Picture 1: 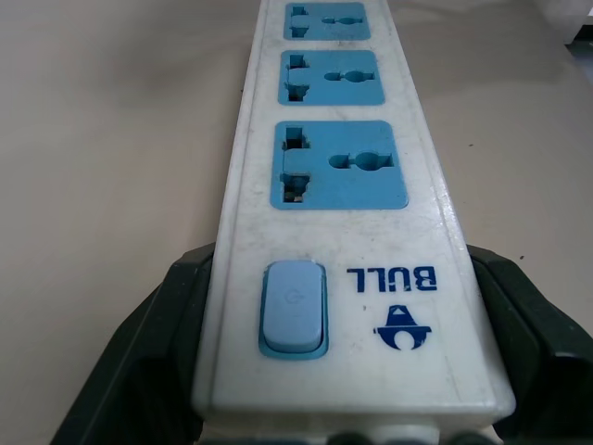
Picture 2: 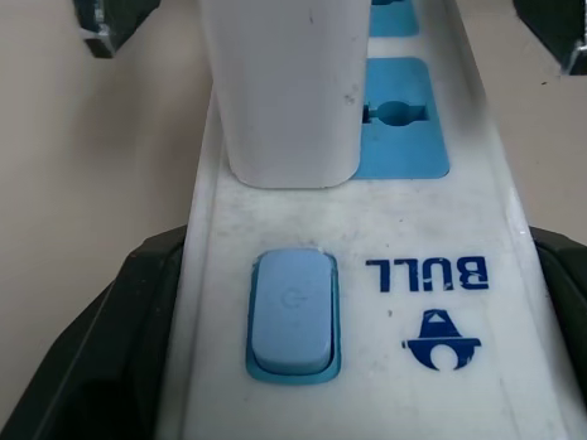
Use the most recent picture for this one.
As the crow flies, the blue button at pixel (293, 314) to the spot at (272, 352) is 6 millimetres.
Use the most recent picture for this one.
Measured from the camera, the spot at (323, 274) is 73 millimetres away.
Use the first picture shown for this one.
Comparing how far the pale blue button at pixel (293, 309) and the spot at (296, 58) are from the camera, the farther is the spot at (296, 58).
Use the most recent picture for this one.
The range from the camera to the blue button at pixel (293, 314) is 70 millimetres.
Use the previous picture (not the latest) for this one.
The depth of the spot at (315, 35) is 133 millimetres.
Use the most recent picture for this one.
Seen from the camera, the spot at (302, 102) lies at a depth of 74 millimetres.
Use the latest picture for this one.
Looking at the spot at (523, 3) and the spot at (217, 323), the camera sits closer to the spot at (217, 323).
